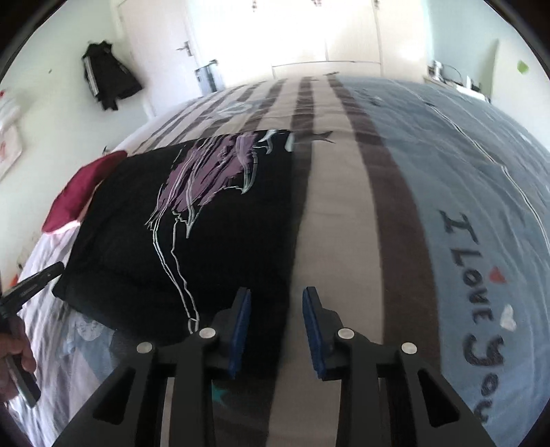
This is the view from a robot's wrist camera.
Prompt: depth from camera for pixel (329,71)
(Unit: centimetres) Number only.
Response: 111.0

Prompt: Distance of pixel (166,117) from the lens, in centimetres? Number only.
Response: 70.6

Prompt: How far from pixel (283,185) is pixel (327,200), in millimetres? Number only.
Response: 42

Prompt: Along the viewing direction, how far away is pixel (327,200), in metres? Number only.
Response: 0.182

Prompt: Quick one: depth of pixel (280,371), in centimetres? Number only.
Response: 9.5

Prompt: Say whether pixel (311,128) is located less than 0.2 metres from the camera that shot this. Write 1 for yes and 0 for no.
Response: 0

